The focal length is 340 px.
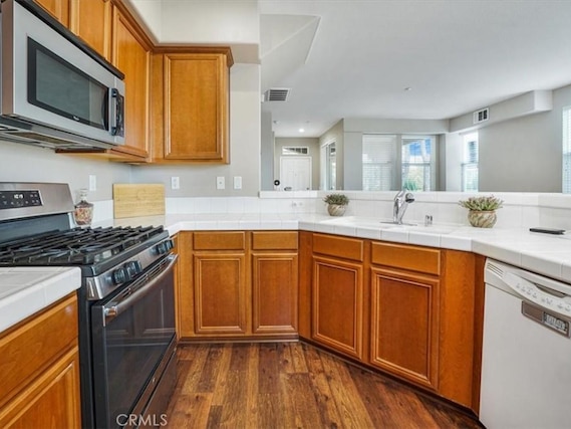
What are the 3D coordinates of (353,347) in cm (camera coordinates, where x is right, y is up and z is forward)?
(41, -80, 207)

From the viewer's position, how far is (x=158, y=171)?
2778 millimetres

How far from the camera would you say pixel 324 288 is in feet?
7.30

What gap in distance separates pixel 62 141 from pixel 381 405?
1989 millimetres

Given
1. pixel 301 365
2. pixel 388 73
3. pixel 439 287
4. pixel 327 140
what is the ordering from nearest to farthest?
pixel 439 287
pixel 301 365
pixel 388 73
pixel 327 140

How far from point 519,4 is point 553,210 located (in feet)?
6.32

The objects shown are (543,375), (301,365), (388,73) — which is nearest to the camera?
(543,375)

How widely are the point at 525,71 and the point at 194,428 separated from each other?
543 centimetres

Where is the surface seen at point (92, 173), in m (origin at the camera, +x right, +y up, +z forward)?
(-1.23, 0.26, 2.11)

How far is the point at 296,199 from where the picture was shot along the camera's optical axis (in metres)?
2.91

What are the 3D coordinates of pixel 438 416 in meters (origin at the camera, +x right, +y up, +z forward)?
(0.74, -0.98, 1.67)

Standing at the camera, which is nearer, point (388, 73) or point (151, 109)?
point (151, 109)

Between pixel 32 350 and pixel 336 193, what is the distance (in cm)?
230

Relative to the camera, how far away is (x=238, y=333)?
2345 millimetres

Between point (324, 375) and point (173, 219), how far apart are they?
141 cm

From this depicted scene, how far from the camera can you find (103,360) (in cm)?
99

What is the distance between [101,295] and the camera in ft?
3.22

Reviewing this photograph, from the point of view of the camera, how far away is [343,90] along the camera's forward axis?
5166mm

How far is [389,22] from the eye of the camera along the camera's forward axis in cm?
290

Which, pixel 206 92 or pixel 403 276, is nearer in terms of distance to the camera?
pixel 403 276

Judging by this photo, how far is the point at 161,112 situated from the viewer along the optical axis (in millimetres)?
2394

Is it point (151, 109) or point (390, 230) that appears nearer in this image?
point (390, 230)

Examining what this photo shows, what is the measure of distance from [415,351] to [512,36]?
327 cm
